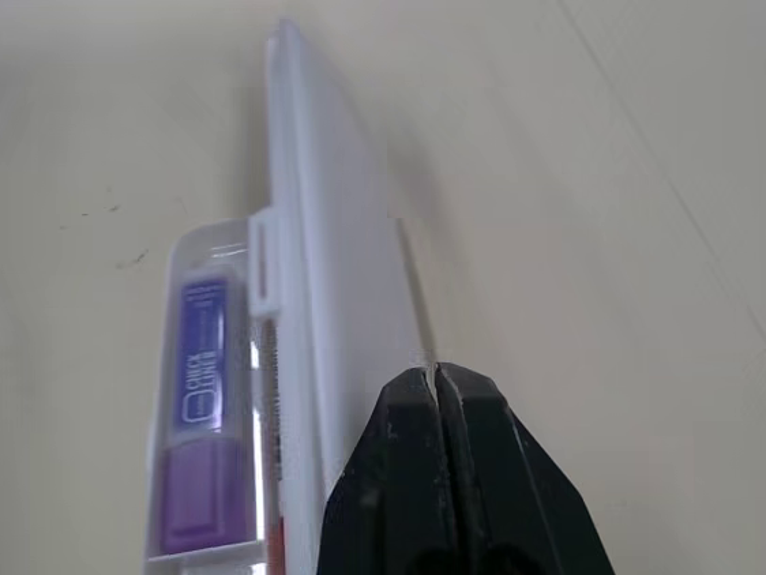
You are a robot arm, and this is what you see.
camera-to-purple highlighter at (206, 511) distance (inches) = 6.8
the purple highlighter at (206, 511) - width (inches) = 1.1
